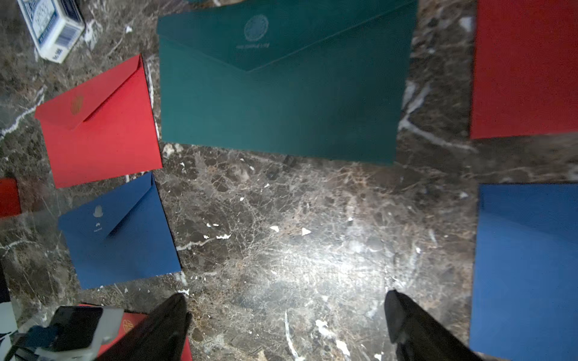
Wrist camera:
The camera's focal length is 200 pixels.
If I drag the green envelope at pixel [284, 75] straight away from the red envelope at pixel [97, 122], which way does it move in the image, right or left?
=> right
If a depth map placed the red envelope at pixel [97, 122] at the distance where the green envelope at pixel [284, 75] really is, would the mapped distance for the red envelope at pixel [97, 122] be too high or too low?
=> too low
Which side border of the image, left or right, has less space between it and the box at pixel [55, 23]?
=> left
Moving the red envelope at pixel [97, 122] and the green envelope at pixel [284, 75] only sideways so that one eclipses the other as seen from the camera, which gets eclipsed, the red envelope at pixel [97, 122] or the green envelope at pixel [284, 75]?
=> the red envelope
